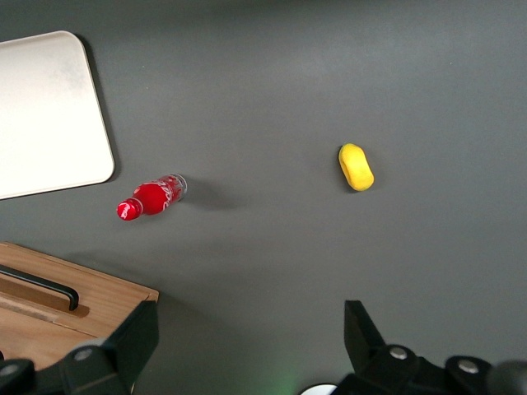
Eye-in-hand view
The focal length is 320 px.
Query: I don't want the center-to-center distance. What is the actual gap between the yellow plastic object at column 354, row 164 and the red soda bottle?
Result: 27.7 cm
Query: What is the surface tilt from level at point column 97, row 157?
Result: 1°
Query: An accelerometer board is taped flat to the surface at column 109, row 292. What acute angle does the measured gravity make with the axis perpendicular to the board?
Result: 89°
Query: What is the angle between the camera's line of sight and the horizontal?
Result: 78°
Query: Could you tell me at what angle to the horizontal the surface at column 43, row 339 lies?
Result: 6°
